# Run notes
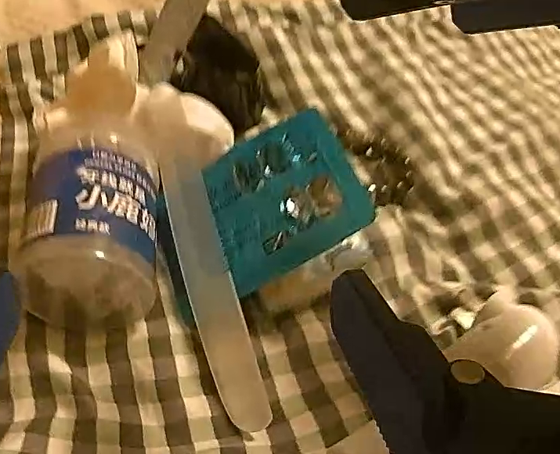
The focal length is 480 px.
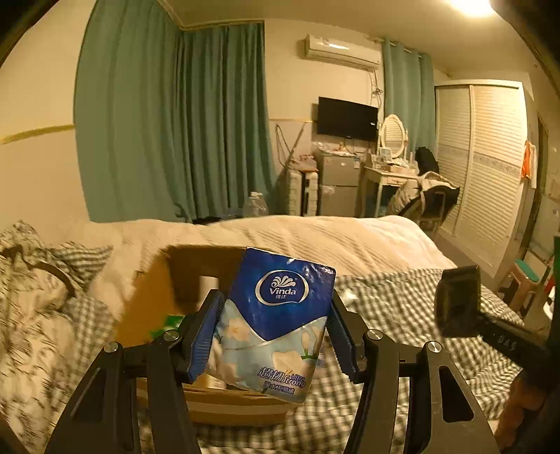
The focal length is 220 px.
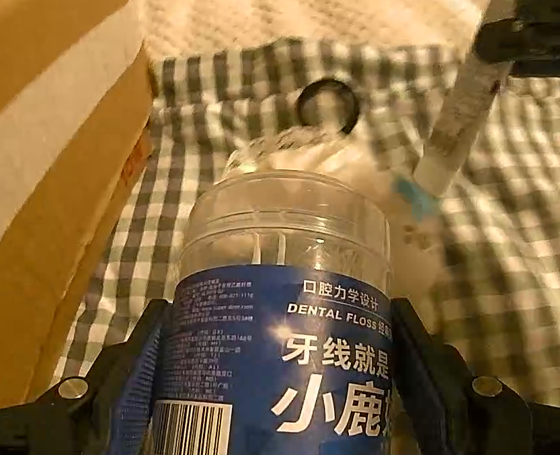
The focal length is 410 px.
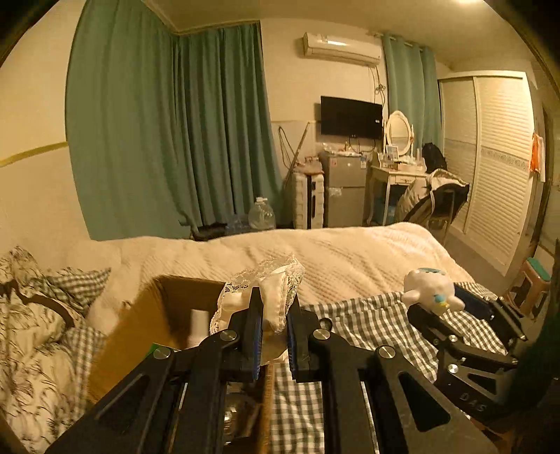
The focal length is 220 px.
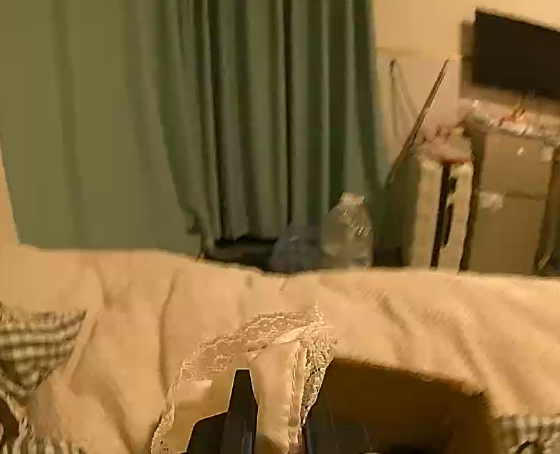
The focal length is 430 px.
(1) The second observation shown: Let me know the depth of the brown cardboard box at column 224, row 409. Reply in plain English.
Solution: The brown cardboard box at column 224, row 409 sits about 17.9 cm away.
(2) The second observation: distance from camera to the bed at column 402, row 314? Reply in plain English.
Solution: 40.3 cm.
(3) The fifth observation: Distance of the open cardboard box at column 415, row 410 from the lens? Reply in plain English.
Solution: Roughly 36.7 cm from the viewpoint.
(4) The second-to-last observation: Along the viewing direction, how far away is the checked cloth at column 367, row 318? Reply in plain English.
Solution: It's about 40.2 cm away.
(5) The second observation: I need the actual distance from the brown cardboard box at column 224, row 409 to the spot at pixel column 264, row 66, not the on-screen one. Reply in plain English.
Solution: ~255.0 cm
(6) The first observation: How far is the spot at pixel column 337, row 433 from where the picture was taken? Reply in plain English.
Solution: Approximately 17.3 cm.
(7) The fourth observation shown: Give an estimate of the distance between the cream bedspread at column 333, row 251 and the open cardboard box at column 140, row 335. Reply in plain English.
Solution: Somewhere around 48.3 cm.
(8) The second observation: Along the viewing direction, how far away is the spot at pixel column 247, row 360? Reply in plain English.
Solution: Somewhere near 8.4 cm.
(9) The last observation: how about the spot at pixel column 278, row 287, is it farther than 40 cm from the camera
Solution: Yes.
